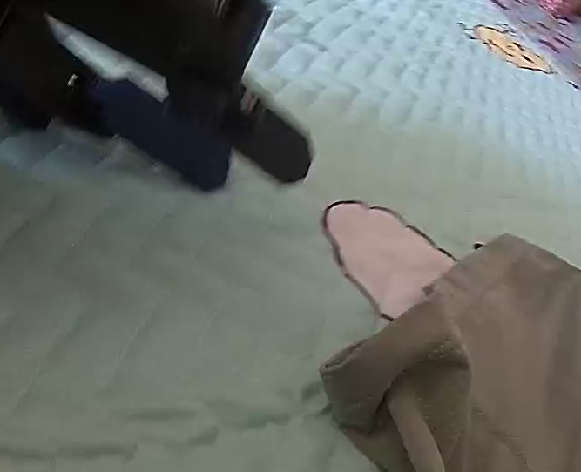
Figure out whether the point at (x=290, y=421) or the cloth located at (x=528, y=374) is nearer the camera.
The point at (x=290, y=421).
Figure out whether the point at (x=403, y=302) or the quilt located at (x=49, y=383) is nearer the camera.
The quilt located at (x=49, y=383).
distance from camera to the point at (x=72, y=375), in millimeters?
133 millimeters.
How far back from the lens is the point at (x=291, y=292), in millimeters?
182 millimeters.
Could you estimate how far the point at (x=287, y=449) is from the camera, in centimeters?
14.0 centimeters.
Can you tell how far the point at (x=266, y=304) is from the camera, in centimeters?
17.4 centimeters.
